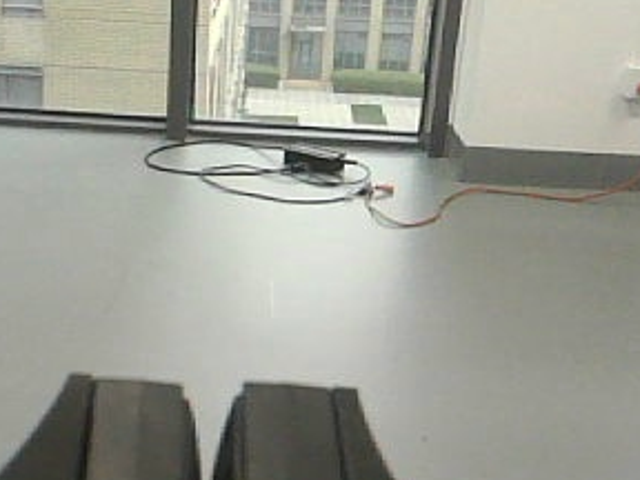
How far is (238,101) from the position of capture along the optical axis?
10.767 ft

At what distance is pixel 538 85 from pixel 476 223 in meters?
0.512

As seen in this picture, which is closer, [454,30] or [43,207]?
[43,207]

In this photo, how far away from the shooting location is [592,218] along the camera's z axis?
116.18 inches

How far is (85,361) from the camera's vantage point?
79.00 inches

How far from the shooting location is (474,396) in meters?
2.044

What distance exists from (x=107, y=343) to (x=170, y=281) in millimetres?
314

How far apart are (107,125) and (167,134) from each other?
18.7cm

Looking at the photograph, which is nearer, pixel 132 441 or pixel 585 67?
pixel 132 441

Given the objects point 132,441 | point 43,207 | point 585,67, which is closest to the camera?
point 132,441

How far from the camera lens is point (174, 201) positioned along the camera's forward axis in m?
2.804

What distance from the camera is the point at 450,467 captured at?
1819 millimetres

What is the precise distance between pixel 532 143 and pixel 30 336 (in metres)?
1.649

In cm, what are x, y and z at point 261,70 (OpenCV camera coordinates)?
(-17.4, -50.6, 325.5)

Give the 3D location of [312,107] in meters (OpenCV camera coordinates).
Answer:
(-0.023, -0.397, 3.305)

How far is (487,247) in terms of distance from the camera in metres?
2.707

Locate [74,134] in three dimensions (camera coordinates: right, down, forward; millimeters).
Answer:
(-734, -317, 3231)

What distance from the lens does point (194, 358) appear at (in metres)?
2.058

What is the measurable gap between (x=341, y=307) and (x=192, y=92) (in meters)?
1.153

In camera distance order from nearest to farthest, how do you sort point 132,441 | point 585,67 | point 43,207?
point 132,441, point 43,207, point 585,67

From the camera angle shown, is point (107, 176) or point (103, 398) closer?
point (103, 398)

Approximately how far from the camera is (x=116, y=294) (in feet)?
7.474

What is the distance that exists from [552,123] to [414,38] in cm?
45.9
